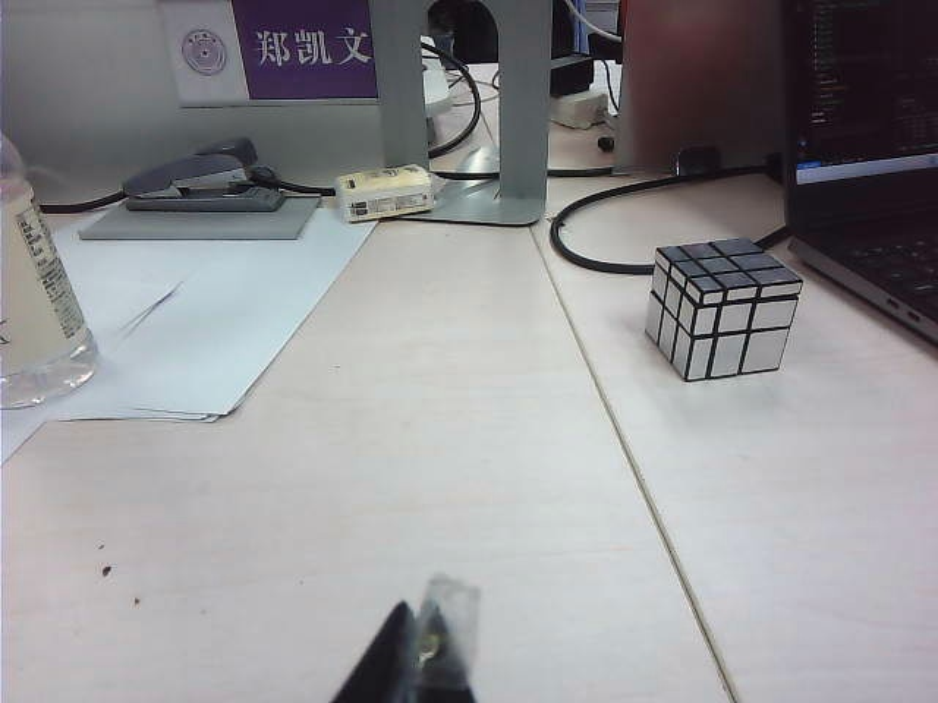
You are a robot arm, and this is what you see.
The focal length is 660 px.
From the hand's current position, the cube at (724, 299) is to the right.
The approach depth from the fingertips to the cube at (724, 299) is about 0.244 m.
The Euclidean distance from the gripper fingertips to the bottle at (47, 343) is 0.340 m.
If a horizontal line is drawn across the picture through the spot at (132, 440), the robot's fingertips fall below it.
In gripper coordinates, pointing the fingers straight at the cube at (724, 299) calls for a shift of 0.130 m right and 0.075 m down.
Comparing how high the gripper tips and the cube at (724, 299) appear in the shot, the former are lower.
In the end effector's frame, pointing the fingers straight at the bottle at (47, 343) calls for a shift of 0.223 m left and 0.101 m down.
